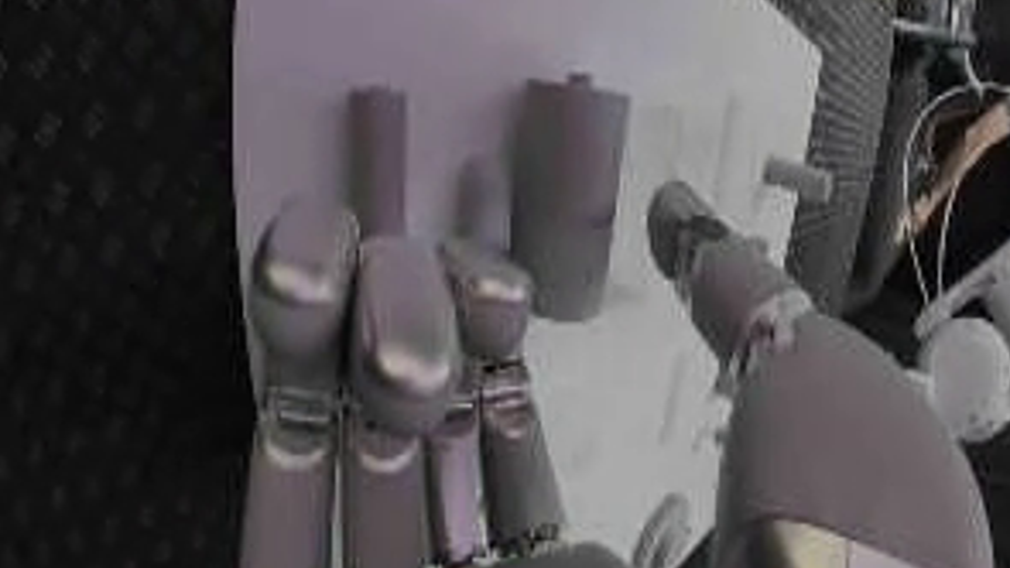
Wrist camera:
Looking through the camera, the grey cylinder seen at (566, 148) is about 13.2 centimetres away.
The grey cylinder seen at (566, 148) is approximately 3.3 centimetres in width.
